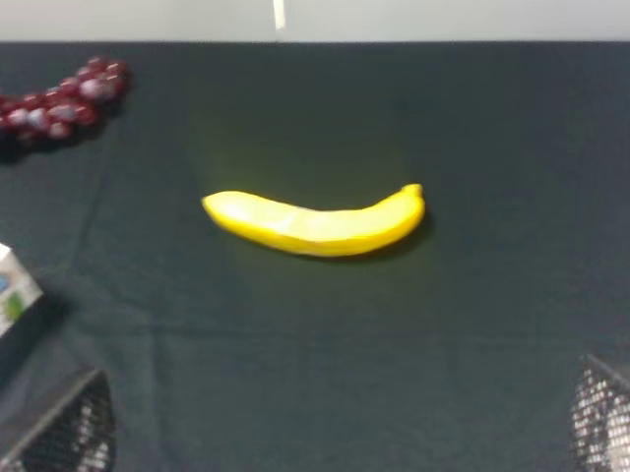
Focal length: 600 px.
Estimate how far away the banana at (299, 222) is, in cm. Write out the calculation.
Actual span: about 17.5 cm
Endpoints: (218, 226), (421, 218)
Apparent span = sqrt((421 - 218)^2 + (226 - 218)^2) = 203 px
Depth = focal length * actual span / apparent span = 600 * 17.5 / 203 = 51.7 cm
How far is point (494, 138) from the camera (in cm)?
58.9
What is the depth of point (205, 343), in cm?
46.4
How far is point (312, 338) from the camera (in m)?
0.467
